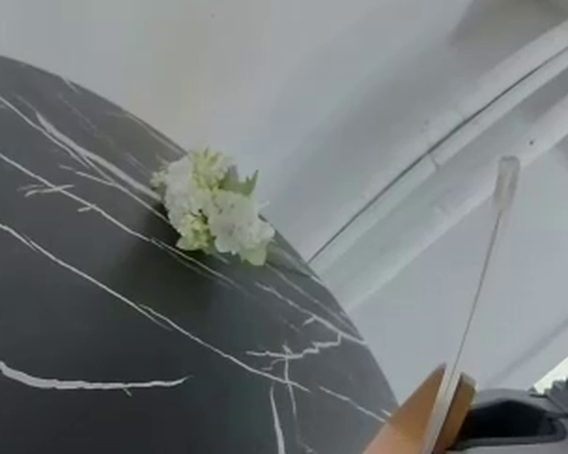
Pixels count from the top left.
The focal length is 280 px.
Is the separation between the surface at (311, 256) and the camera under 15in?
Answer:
No
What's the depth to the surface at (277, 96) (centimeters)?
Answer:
Approx. 72.4cm
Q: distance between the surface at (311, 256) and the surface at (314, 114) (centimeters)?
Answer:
Approx. 41.1cm
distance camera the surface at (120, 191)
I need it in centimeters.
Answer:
Approx. 30.2cm
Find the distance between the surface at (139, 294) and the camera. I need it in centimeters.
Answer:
Approx. 21.0cm
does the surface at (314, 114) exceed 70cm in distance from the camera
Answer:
Yes
